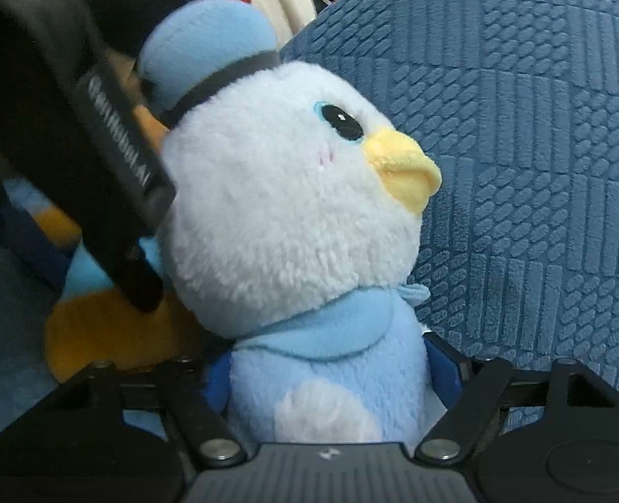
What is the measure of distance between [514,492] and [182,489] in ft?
0.17

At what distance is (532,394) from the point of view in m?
0.08

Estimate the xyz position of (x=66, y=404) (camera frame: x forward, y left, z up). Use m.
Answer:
(0.071, 0.059, -0.035)

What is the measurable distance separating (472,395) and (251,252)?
6.9cm

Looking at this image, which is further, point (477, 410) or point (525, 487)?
point (477, 410)

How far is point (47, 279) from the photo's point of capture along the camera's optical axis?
0.18 metres

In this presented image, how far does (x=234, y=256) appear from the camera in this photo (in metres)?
0.10

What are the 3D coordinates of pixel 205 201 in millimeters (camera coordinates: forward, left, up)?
(108, 31, 15)

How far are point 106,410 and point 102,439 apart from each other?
0.038 ft

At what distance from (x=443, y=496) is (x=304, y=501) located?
21 millimetres

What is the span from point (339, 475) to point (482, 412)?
0.112ft

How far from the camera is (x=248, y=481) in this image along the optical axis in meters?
0.05

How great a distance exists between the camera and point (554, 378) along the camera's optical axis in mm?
75

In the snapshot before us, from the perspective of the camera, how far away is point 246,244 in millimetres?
105

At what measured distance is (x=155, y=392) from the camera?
8.2 centimetres

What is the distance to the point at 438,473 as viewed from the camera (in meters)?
0.05

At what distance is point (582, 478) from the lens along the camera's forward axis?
4.1 centimetres

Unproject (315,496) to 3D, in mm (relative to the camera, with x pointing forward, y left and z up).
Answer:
(49, 0, -37)

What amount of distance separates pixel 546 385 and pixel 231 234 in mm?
94
